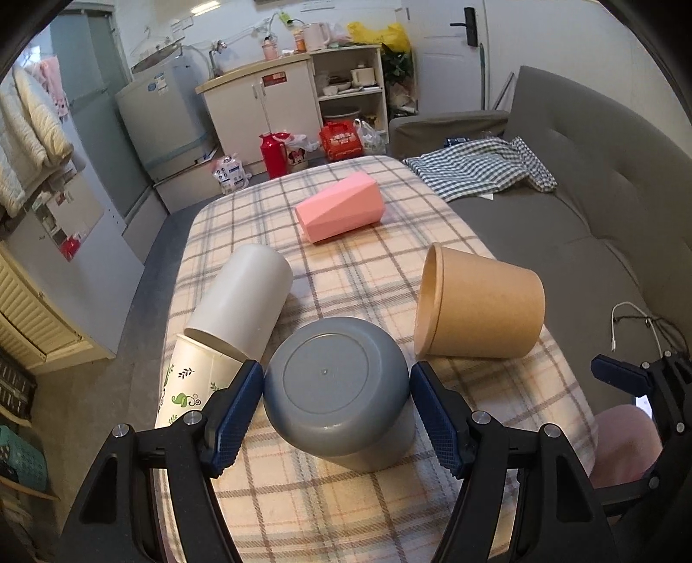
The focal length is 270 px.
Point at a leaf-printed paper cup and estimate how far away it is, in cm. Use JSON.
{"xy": [190, 390], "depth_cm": 15.8}
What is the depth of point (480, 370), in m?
0.20
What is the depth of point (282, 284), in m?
0.24
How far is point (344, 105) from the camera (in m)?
1.59
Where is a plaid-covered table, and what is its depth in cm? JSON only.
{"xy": [346, 511], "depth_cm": 14.6}
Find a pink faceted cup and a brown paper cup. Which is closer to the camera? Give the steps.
Pink faceted cup: at (342, 208), depth ~ 29.0 cm
Brown paper cup: at (476, 303), depth ~ 15.3 cm
Depths: 15.3 < 29.0
Closer to the camera: brown paper cup
